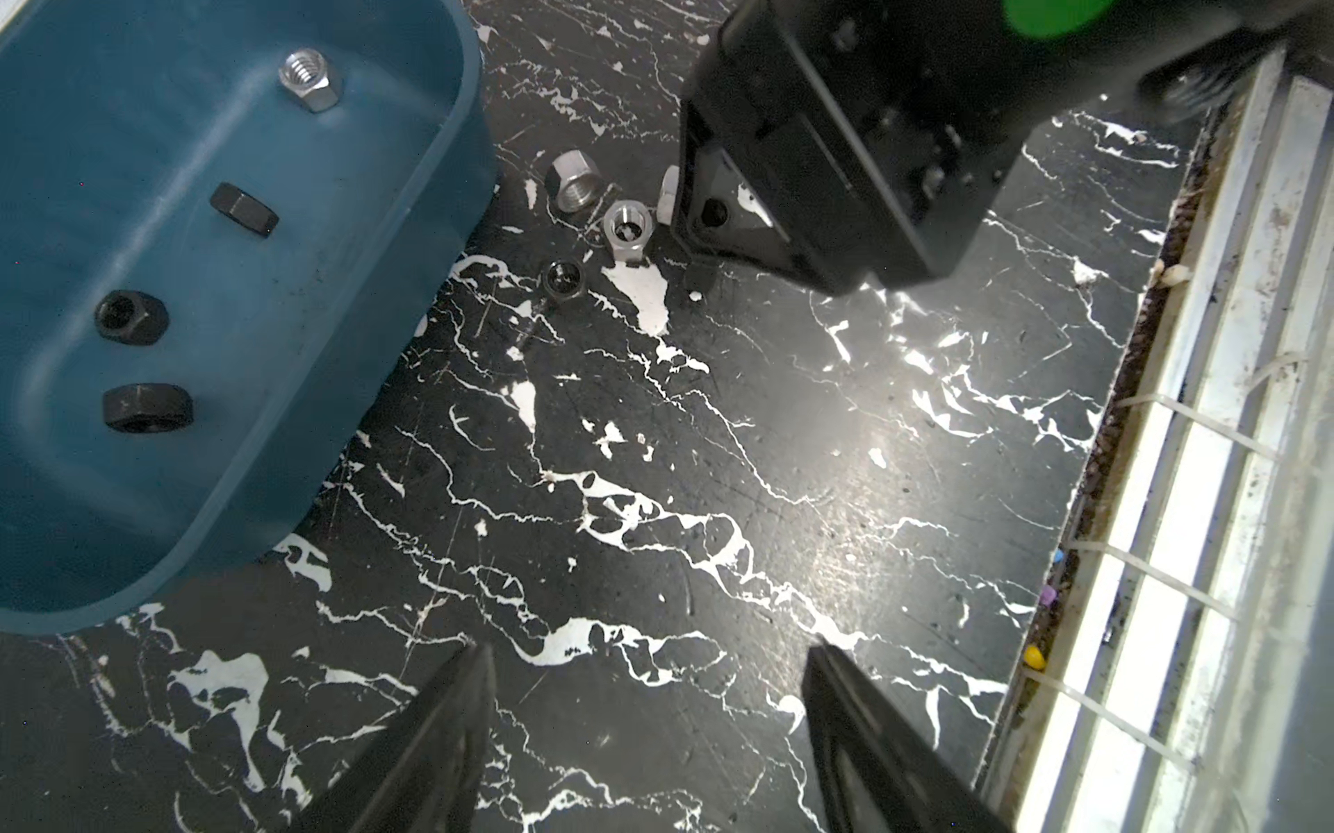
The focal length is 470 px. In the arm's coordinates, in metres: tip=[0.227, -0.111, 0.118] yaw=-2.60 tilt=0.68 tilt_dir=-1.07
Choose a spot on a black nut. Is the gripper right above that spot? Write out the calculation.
Black nut: pixel (141, 409)
Spot straight below the gripper: (646, 586)
Offset right in the image: about -0.204 m
Offset up in the image: about 0.069 m
Image right, in the arm's axes = (cos(yaw), sin(yaw)) = (cos(-2.60), sin(-2.60)) = (-0.857, -0.516)
Image up, in the arm's axes = (-sin(yaw), cos(yaw)) = (0.516, -0.857)
Move = offset right * image right + offset up * image up = -0.204 * (-0.857, -0.516) + 0.069 * (0.516, -0.857) = (0.210, 0.046) m
Goal = tip + move = (0.227, -0.111) + (0.210, 0.046) = (0.437, -0.065) m
Length of the move = sqrt(0.210^2 + 0.046^2) = 0.215 m
Lined up (within 0.02 m)? 0.215 >= 0.02, so no
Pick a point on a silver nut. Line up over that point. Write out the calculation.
Silver nut: pixel (308, 73)
Spot straight below the gripper: (646, 586)
Offset right in the image: about -0.162 m
Offset up in the image: about 0.225 m
Image right, in the arm's axes = (cos(yaw), sin(yaw)) = (cos(-2.60), sin(-2.60)) = (-0.857, -0.516)
Image up, in the arm's axes = (-sin(yaw), cos(yaw)) = (0.516, -0.857)
Move = offset right * image right + offset up * image up = -0.162 * (-0.857, -0.516) + 0.225 * (0.516, -0.857) = (0.255, -0.109) m
Goal = tip + move = (0.227, -0.111) + (0.255, -0.109) = (0.482, -0.220) m
Length of the move = sqrt(0.255^2 + (-0.109)^2) = 0.277 m
Already lined up (within 0.02 m)? 0.277 >= 0.02, so no
